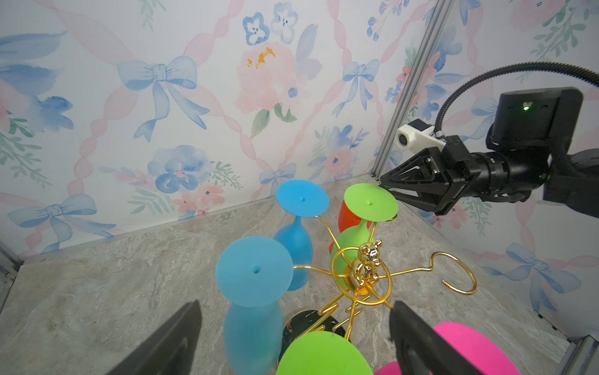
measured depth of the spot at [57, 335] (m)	0.391
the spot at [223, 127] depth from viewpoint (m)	0.560
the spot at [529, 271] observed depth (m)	0.589
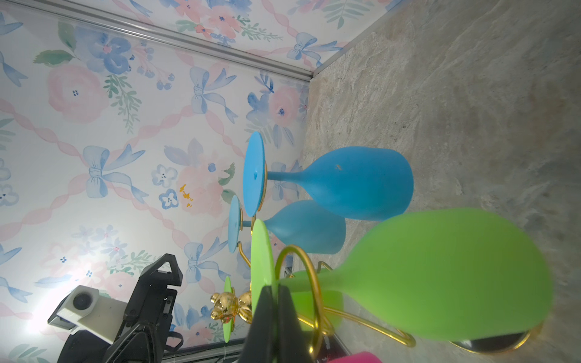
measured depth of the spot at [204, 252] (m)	0.716
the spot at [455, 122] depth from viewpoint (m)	0.305
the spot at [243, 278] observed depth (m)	0.777
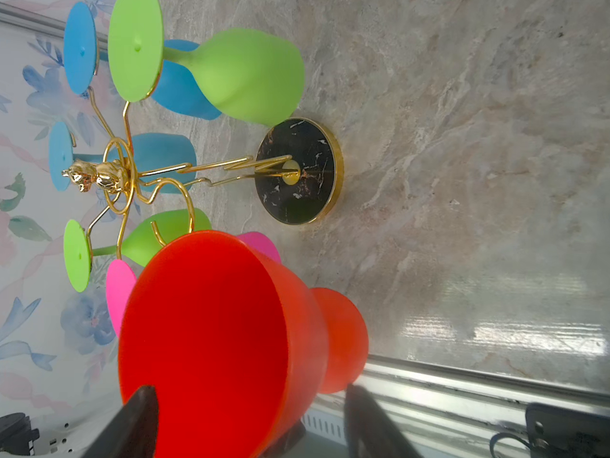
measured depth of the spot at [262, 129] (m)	0.549
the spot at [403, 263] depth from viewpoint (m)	0.443
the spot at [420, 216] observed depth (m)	0.426
